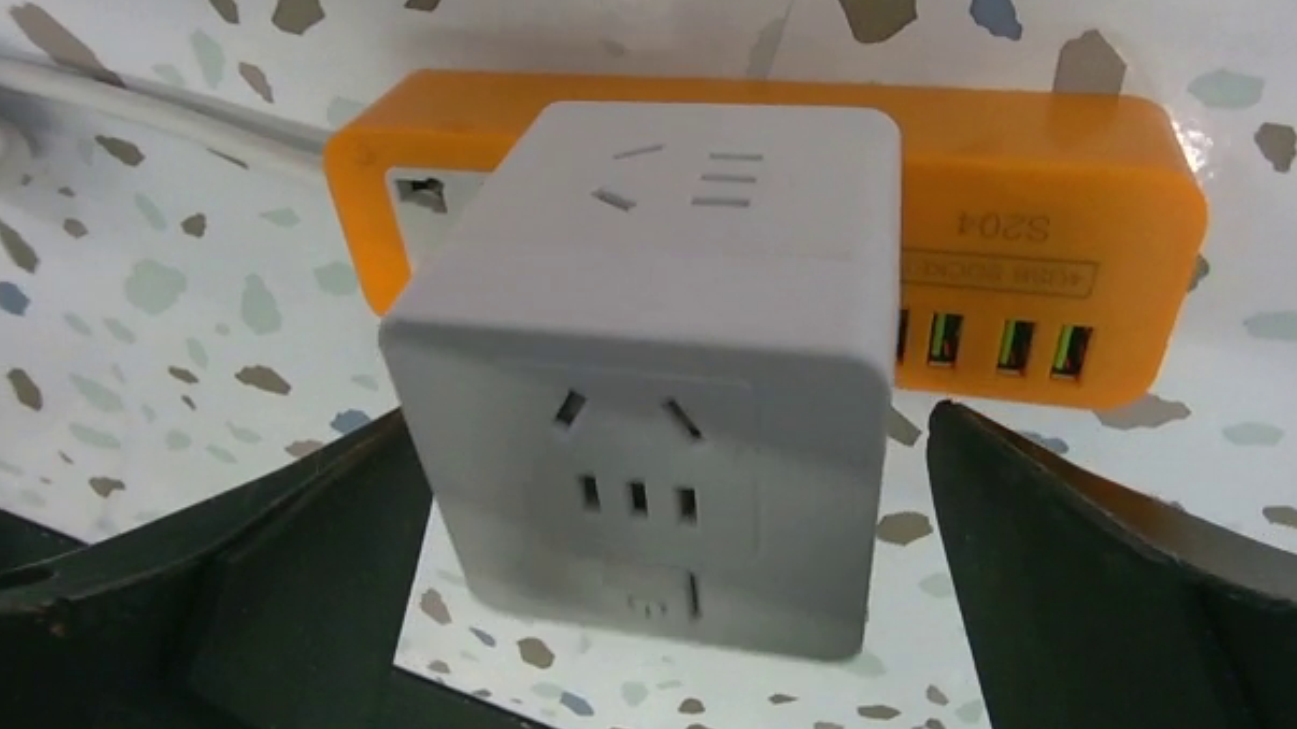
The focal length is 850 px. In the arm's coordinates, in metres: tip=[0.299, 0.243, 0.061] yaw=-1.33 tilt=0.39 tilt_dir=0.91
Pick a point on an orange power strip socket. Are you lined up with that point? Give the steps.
Orange power strip socket: at (1050, 207)
Spot straight below the gripper: (680, 424)
Error right in the image ≈ 0.056 m
Error up in the image ≈ 0.039 m
Image right, in the arm's axes = (cos(yaw), sin(yaw)) = (cos(-1.33), sin(-1.33)) = (0.238, -0.971)
Image up, in the arm's axes = (-sin(yaw), cos(yaw)) = (0.971, 0.238)
Move = error right × image right + error up × image up = 0.056 × (0.238, -0.971) + 0.039 × (0.971, 0.238) = (0.051, -0.045) m
Goal = tip + move = (0.299, 0.243) + (0.051, -0.045) = (0.350, 0.198) m
Length of the move = √(0.051² + (-0.045)²) = 0.068 m
Lined up (within 0.02 m)? 0.068 ≥ 0.02, so no
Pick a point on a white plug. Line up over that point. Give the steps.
White plug: at (639, 351)
Spot straight below the gripper: (680, 424)
Error right in the image ≈ 0.007 m (measured parallel to the ground, though from here the point appears left of the landing spot)
Error up in the image ≈ 0.045 m
Image right, in the arm's axes = (cos(yaw), sin(yaw)) = (cos(-1.33), sin(-1.33)) = (0.238, -0.971)
Image up, in the arm's axes = (-sin(yaw), cos(yaw)) = (0.971, 0.238)
Move = error right × image right + error up × image up = 0.007 × (0.238, -0.971) + 0.045 × (0.971, 0.238) = (0.045, 0.004) m
Goal = tip + move = (0.299, 0.243) + (0.045, 0.004) = (0.344, 0.247) m
Length of the move = √(0.045² + 0.004²) = 0.045 m
Lined up to begin with (within 0.02 m)? 0.045 ≥ 0.02, so no
